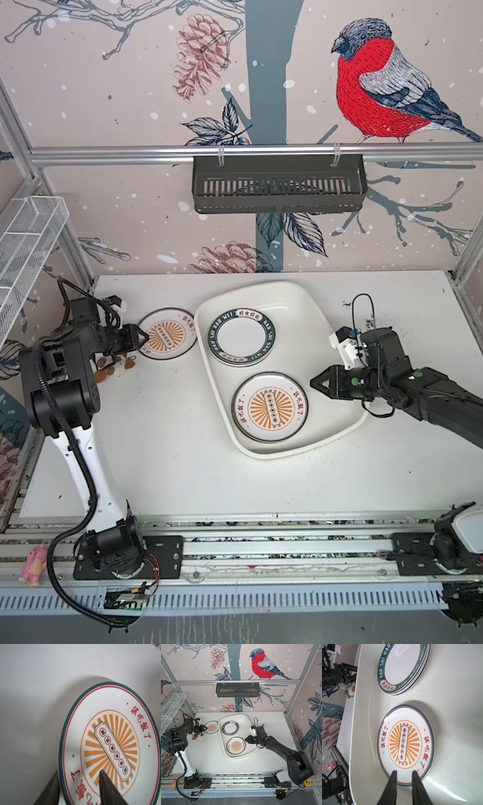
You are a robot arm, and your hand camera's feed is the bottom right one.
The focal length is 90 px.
<question>What's the left-right separation from the fingertips to the binned sunburst plate @ <405, 744>?</question>
<answer>Right 0.6 centimeters.</answer>
<question>What's the approach distance from the fingertips to the binned sunburst plate @ <405, 744>?</question>
<answer>11.7 centimeters.</answer>
